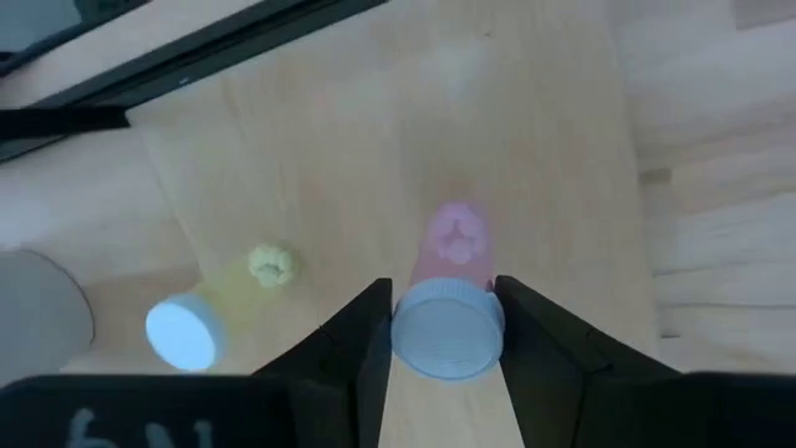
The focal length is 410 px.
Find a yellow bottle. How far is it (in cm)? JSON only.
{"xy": [199, 320], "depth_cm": 12.7}
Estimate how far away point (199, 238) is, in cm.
18.8
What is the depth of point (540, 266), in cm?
15.4
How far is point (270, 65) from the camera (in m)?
0.149
